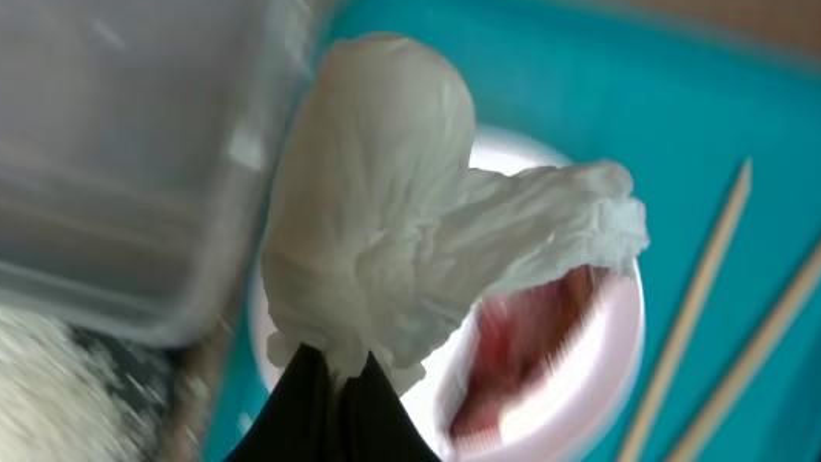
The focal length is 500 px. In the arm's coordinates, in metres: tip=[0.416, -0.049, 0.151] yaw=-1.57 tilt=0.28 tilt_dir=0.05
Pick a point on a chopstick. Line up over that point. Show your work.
Chopstick: pixel (709, 264)
Where the gripper would land: (339, 198)
Offset right in the picture ≈ 0.189 m
Offset up in the picture ≈ -0.031 m
Picture right, in the arm's axes = (cos(yaw), sin(yaw)) = (cos(-1.57), sin(-1.57)) = (0.001, -1.000)
Picture up, in the arm's axes = (-sin(yaw), cos(yaw)) = (1.000, 0.001)
Move = offset right * picture right + offset up * picture up = 0.189 * (0.001, -1.000) + (-0.031) * (1.000, 0.001) = (-0.031, -0.189) m
Target = tip + move = (0.416, -0.049) + (-0.031, -0.189) = (0.385, -0.238) m
Distance to move = sqrt((-0.031)^2 + (-0.189)^2) = 0.192 m
Already lined up (within 0.02 m)? 0.192 >= 0.02, so no
